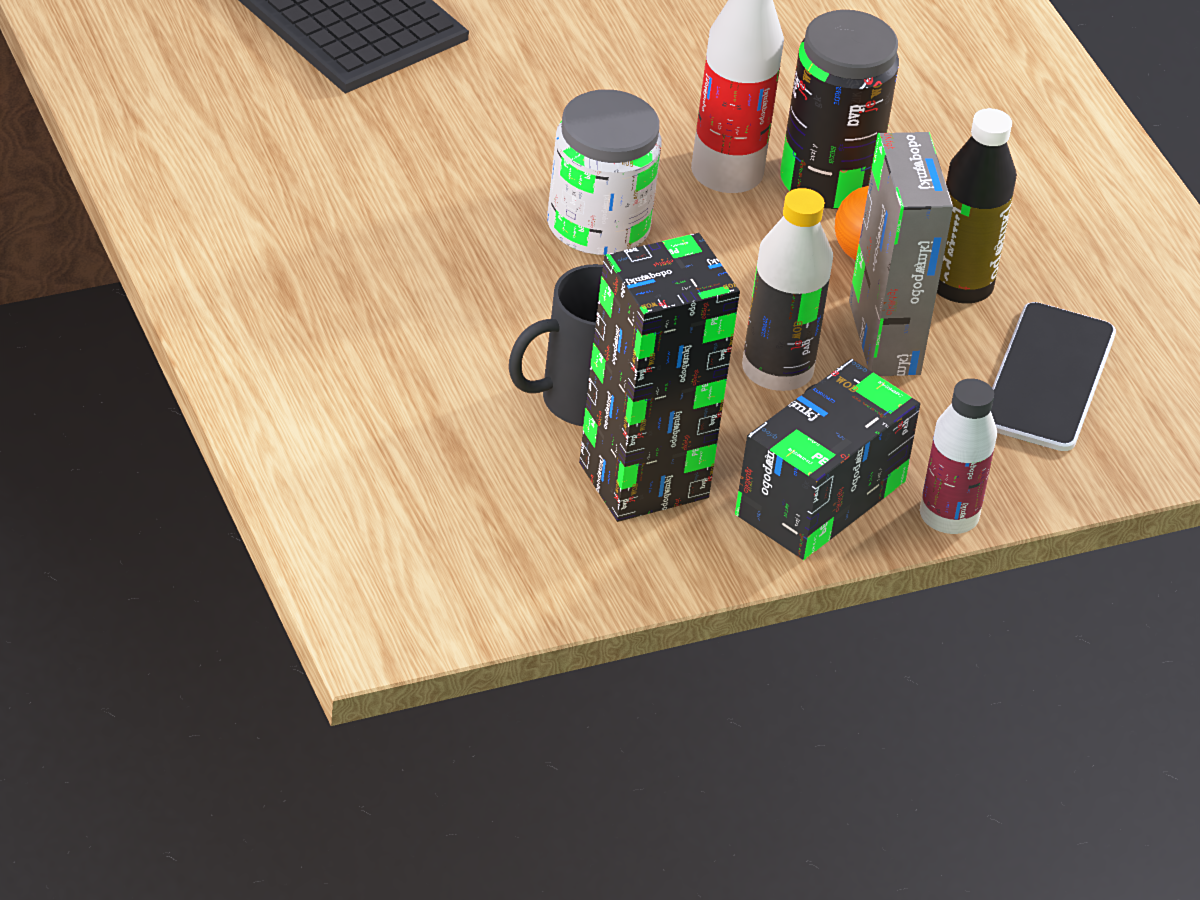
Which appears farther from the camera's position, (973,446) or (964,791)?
(964,791)

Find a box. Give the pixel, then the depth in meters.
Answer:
(658,375), 3.200 meters

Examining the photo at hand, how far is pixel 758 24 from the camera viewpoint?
3478mm

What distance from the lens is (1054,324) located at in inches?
137.39

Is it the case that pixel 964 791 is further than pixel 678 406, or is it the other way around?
pixel 964 791

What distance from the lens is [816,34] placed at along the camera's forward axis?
11.486 feet

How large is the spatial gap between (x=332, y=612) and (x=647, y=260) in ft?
1.127

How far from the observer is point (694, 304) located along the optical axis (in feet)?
10.385

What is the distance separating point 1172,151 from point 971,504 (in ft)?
6.480

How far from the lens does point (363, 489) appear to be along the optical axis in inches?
129.69

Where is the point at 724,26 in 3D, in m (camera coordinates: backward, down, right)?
(-3.489, -0.336, 0.099)

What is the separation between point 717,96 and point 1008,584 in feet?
4.070

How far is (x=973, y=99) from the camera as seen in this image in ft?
12.146

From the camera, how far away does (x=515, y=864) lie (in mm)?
4293

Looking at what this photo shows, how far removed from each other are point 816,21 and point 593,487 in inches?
17.93

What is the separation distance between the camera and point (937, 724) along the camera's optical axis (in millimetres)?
4482

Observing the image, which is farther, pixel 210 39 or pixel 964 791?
pixel 964 791

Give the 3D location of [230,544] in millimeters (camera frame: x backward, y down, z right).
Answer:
(-4577, 98, -385)
